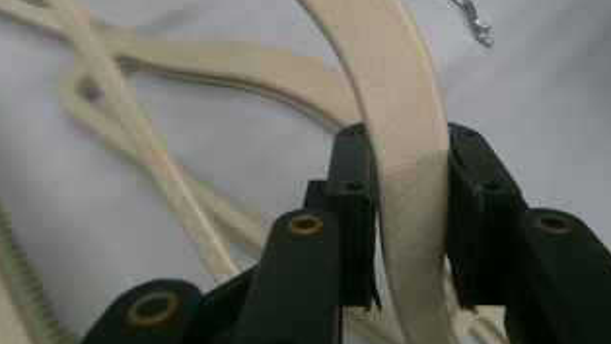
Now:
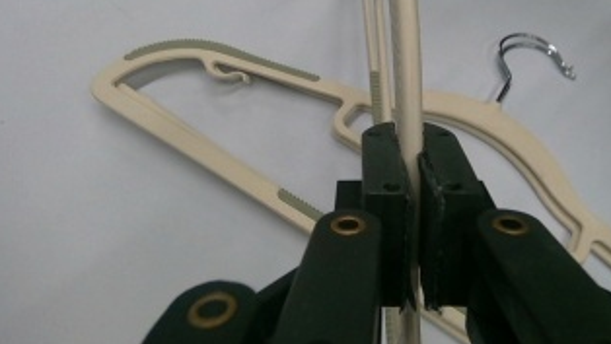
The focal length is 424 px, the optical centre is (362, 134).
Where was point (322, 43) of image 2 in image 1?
out of view
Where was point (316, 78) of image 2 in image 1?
[52, 0]
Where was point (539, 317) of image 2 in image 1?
on the gripper
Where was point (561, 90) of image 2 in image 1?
[467, 61]
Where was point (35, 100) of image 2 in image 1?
out of view
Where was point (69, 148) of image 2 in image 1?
out of view
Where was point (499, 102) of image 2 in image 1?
hidden
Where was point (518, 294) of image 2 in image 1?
on the gripper
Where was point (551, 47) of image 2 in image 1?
out of view
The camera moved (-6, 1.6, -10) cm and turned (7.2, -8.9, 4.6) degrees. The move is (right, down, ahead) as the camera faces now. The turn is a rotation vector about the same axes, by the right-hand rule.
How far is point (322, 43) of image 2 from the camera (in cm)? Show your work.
Same point in image 1: out of view, so can't triangulate
Depth by eye ~ 29.5 cm
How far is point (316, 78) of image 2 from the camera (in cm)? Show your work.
Same point in image 1: (52, 0)
Lens distortion: small
With the camera's turn undone = (52, 0) rotated by (-7.2, 8.9, -4.6) degrees = (143, 86)
Parallax in x = 143 - 316 = -173 px
Pixels from centre = 143 - 362 = -219 px
Depth = (focal length * move right - pixels from centre * move ahead) / parallax = (424 * (-6) - (-219) * (-10)) / (-173) = (-2544 - 2190) / (-173) = -4734 / (-173) = 27.4 cm
